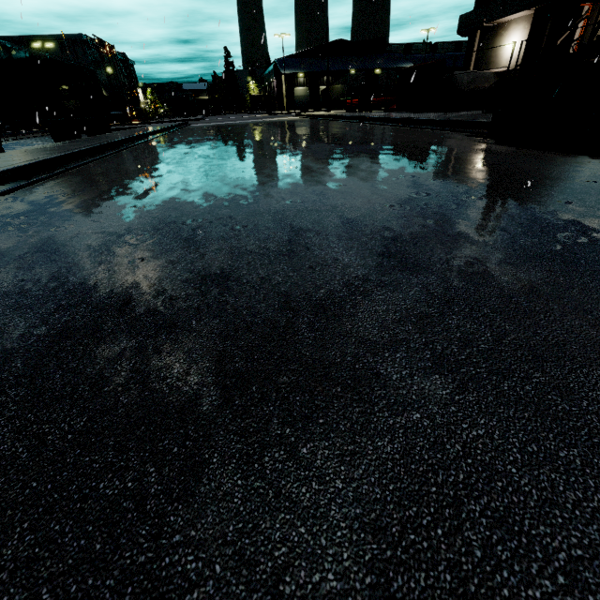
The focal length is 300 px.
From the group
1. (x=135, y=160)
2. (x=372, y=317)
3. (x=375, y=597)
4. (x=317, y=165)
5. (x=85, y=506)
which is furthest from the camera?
(x=135, y=160)

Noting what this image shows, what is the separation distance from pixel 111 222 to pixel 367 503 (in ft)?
11.9

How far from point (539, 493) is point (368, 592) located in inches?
21.7

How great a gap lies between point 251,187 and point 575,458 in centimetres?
436

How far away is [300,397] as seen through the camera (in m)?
1.17

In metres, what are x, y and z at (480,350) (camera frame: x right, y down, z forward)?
(0.80, 0.22, 1.33)

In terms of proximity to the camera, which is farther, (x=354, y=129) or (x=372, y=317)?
(x=354, y=129)

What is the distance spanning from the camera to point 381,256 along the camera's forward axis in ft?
7.17

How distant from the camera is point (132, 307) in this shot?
70.5 inches

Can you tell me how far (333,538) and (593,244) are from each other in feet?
8.68

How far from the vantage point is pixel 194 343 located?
58.3 inches

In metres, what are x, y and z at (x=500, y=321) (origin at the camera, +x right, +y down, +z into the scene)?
(0.99, 0.10, 1.49)

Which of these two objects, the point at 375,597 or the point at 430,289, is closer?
the point at 375,597

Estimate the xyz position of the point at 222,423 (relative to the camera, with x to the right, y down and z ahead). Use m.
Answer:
(-0.28, 0.45, 1.09)

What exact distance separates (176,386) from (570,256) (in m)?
2.54

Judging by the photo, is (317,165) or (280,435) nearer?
(280,435)

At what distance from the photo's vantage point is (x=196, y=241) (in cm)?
266

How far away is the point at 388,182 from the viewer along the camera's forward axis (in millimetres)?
4133

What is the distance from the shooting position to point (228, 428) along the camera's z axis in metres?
1.07

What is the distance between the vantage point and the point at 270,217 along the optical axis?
10.2 feet

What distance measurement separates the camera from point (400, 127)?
12125 mm

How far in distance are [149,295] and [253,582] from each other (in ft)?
5.29

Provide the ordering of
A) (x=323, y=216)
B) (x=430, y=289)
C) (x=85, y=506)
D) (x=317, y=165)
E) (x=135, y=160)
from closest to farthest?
(x=85, y=506) → (x=430, y=289) → (x=323, y=216) → (x=317, y=165) → (x=135, y=160)
